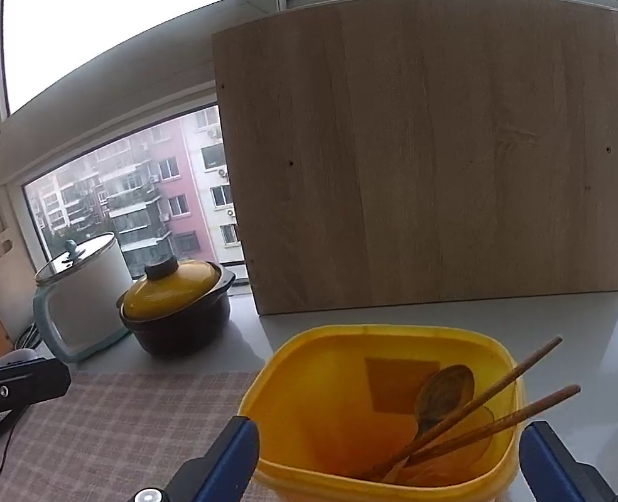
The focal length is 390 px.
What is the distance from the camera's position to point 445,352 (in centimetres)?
22.0

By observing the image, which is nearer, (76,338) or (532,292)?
(532,292)

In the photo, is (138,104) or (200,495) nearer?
(200,495)

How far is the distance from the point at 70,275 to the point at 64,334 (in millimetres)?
94

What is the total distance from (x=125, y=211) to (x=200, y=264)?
0.962 ft

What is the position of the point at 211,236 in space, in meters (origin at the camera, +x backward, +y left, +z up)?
(-0.712, 0.184, 0.031)

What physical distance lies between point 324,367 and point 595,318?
38.3cm

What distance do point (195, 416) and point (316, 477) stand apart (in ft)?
0.972

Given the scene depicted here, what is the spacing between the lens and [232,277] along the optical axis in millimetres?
525

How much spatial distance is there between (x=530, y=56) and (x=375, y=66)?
0.193 meters

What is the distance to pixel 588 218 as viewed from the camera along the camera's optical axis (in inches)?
16.38

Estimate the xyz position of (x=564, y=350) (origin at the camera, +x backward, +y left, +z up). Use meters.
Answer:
(-0.357, -0.288, -0.106)

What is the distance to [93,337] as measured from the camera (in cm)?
56.6

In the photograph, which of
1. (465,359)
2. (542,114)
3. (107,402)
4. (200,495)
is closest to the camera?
(200,495)

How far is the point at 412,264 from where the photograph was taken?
0.495 m

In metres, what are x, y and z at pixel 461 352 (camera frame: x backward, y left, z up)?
(-0.214, -0.092, -0.060)

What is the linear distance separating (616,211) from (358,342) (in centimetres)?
42.8

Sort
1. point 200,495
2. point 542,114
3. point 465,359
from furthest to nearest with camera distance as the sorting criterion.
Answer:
point 542,114 > point 465,359 > point 200,495

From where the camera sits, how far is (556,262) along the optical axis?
1.460ft

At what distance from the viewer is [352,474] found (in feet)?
0.880

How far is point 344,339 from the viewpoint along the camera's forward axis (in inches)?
9.64

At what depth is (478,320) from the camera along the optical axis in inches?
17.60

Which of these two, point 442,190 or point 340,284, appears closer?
point 442,190
